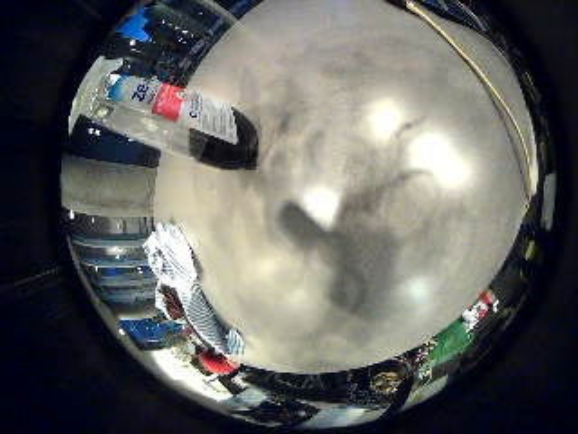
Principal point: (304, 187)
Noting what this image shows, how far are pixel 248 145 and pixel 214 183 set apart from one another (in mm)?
104

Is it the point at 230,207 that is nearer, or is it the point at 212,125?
the point at 212,125

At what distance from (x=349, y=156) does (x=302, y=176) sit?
0.041 metres

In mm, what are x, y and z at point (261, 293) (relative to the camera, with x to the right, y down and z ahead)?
(-55, 134, 125)

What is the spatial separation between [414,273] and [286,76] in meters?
0.227

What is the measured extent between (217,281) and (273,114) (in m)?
0.266

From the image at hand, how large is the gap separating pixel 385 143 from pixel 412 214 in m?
0.054

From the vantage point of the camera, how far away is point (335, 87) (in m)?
0.109

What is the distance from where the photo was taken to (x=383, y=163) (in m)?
0.089

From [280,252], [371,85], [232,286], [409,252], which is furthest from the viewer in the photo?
[232,286]

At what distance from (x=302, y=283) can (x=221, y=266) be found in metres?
0.140

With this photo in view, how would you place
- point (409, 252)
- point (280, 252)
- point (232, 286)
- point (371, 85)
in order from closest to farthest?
point (409, 252) → point (371, 85) → point (280, 252) → point (232, 286)

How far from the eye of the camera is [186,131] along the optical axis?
0.068m

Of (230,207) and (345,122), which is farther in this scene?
(230,207)

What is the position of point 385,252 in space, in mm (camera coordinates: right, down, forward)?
(56, 51, 82)

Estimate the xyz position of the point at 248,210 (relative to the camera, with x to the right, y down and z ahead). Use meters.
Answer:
(-0.064, 0.033, 0.139)

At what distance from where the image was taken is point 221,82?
21.6 centimetres

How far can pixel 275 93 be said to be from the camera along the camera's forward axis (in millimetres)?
139

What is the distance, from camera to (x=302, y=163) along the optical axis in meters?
0.115

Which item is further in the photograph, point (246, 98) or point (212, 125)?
point (246, 98)

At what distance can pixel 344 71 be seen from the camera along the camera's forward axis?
10.6 cm

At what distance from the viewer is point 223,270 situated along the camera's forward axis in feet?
0.518

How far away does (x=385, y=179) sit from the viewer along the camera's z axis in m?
0.088
